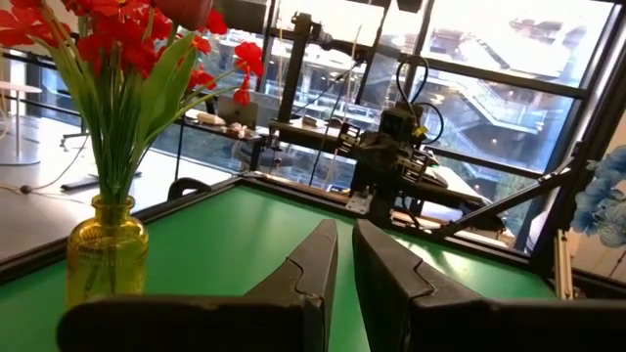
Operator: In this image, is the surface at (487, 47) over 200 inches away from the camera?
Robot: no
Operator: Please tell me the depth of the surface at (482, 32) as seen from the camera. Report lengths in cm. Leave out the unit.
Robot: 309.5
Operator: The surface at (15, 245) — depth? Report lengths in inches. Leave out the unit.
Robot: 67.3
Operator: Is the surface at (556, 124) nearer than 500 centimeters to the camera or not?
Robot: yes
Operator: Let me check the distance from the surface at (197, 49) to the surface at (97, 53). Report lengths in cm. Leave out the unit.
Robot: 7.3
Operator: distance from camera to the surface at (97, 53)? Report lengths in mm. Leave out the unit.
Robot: 239
